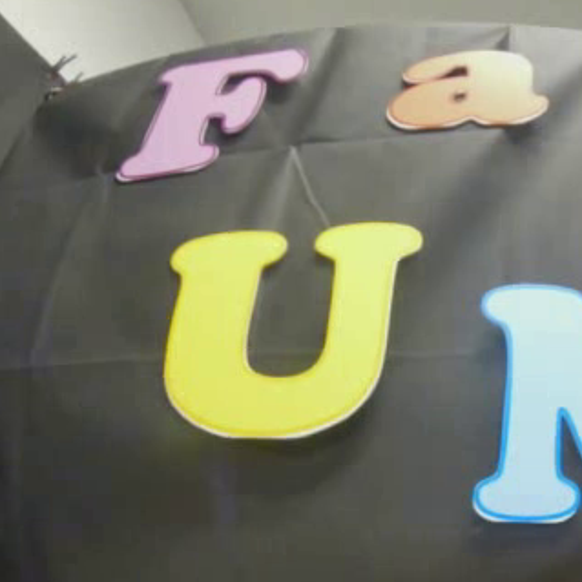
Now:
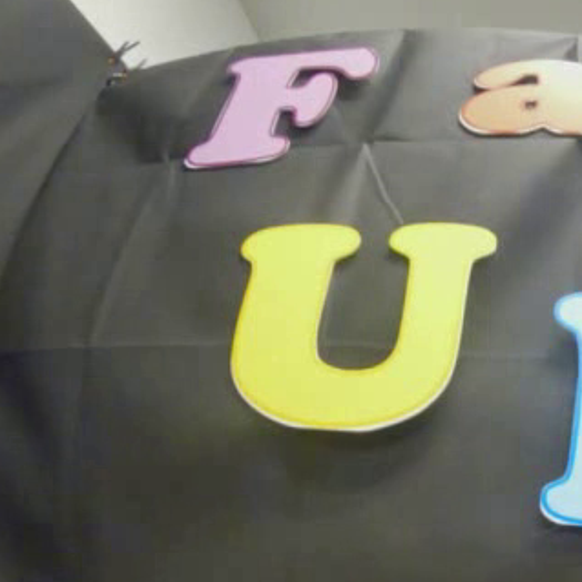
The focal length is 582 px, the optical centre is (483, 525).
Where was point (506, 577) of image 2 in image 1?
[445, 577]
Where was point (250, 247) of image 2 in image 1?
[180, 258]
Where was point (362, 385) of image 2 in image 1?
[292, 392]
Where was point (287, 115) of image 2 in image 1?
[215, 122]
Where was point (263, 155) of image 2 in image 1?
[192, 164]
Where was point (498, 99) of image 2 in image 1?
[427, 93]
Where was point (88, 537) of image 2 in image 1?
[42, 555]
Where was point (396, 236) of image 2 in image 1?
[322, 238]
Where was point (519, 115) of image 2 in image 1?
[447, 109]
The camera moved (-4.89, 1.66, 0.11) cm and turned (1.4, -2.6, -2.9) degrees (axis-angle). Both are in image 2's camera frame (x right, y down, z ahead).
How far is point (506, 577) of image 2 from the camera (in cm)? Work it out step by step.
In image 1: (445, 577)
Lens distortion: too large to triangulate
Depth ~ 75.5 cm
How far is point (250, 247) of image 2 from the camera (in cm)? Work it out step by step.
In image 1: (180, 258)
Lens distortion: too large to triangulate
Depth ~ 72.5 cm
